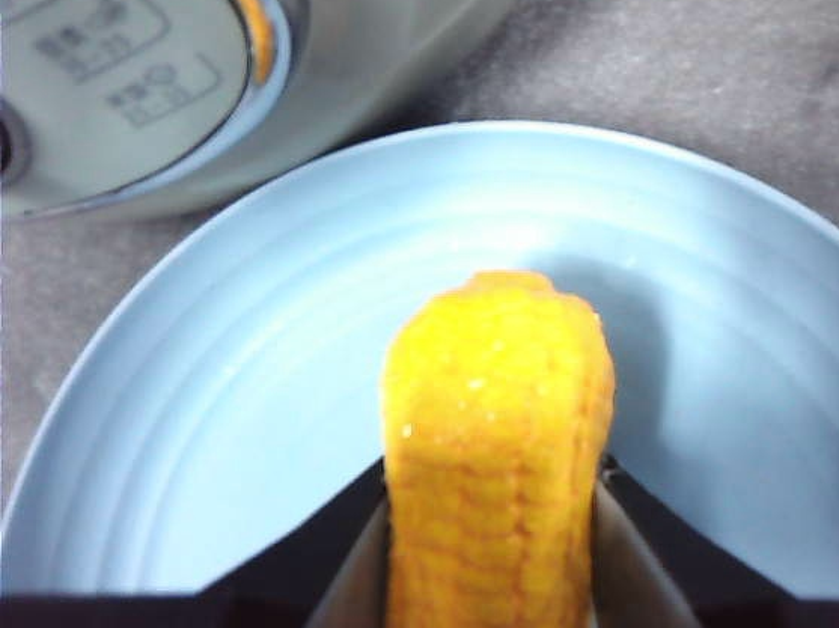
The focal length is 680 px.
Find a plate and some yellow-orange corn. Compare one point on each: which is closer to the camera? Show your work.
Plate: at (791, 398), depth ~ 12.9 cm
Yellow-orange corn: at (497, 390), depth ~ 10.1 cm
Comparison: 10.1 < 12.9
Answer: yellow-orange corn
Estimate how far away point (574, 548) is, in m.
0.104
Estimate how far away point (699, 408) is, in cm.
13.5
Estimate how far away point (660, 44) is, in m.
0.158
